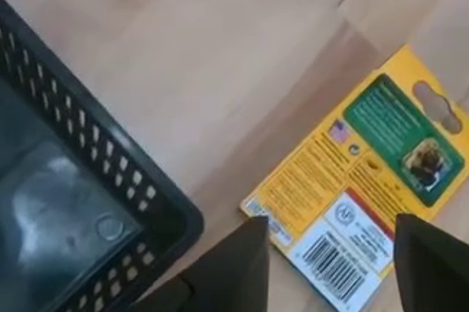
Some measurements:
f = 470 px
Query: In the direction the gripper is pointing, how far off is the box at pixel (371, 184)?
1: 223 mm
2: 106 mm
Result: 2
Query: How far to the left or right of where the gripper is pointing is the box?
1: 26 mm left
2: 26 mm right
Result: 2
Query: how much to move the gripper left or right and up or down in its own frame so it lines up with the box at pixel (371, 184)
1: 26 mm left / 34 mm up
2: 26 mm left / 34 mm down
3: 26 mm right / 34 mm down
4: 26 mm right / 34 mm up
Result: 3
